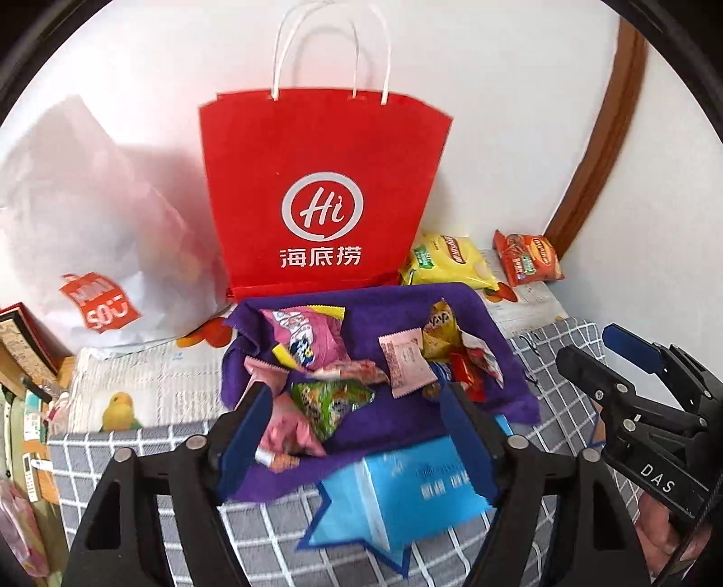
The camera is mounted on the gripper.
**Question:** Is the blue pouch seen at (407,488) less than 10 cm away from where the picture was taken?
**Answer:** No.

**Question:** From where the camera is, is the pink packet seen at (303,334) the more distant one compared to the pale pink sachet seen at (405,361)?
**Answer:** No.

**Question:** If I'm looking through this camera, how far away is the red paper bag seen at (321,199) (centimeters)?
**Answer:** About 25.9 cm.

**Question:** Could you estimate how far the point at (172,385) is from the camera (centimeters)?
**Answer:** It's roughly 27.3 cm from the lens.

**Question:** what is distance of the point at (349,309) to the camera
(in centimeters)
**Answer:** It's 36.9 cm away.

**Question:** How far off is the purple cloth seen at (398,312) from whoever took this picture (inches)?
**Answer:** It's roughly 15.0 in from the lens.

